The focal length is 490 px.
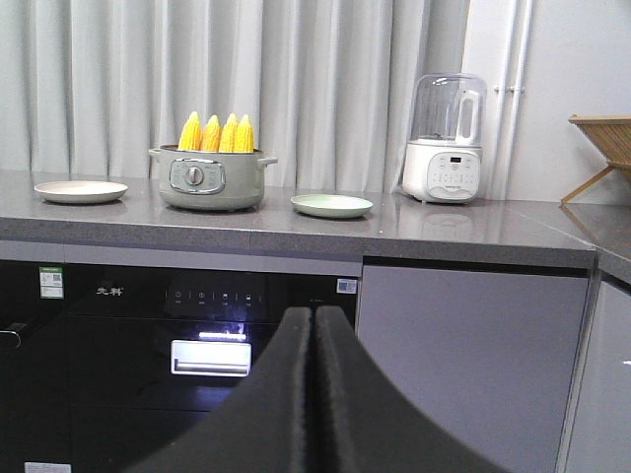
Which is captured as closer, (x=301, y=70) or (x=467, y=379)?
(x=467, y=379)

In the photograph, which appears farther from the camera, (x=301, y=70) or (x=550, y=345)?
(x=301, y=70)

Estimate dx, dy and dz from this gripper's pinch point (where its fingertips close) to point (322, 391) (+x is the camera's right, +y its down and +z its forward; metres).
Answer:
(0.001, 0.002, -0.028)

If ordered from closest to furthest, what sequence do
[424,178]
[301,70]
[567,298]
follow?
[567,298] < [424,178] < [301,70]

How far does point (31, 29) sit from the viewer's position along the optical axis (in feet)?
4.93

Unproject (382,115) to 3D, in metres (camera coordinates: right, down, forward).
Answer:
(0.206, -0.329, 1.524)

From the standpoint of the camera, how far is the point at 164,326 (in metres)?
1.01

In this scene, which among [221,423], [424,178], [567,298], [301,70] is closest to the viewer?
[221,423]

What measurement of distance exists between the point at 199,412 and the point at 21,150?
106.0 cm

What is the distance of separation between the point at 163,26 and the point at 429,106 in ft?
2.71

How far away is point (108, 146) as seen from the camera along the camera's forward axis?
5.153 ft

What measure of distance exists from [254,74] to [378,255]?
79.8cm

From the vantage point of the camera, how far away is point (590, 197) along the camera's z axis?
1592 mm

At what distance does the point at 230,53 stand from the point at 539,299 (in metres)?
1.11

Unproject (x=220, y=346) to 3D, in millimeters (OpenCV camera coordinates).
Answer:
(-199, 262, 1020)

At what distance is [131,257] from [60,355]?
0.862 feet

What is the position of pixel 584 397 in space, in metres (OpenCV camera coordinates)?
(0.545, 0.360, 1.003)

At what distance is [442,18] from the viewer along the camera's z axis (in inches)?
59.24

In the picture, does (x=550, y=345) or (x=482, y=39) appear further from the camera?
(x=482, y=39)

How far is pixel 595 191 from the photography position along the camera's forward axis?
62.50 inches

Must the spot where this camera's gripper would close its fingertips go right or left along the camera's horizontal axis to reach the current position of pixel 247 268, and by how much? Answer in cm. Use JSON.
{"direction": "left", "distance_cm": 13.7}

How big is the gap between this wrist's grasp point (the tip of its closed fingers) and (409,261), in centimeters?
88.2

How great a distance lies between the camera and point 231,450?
0.06 meters

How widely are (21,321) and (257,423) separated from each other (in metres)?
1.11

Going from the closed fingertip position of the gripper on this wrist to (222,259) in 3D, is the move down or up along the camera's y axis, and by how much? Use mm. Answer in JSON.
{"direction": "down", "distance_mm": 48}

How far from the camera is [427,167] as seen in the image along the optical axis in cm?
136.3

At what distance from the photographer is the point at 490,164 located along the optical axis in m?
1.57
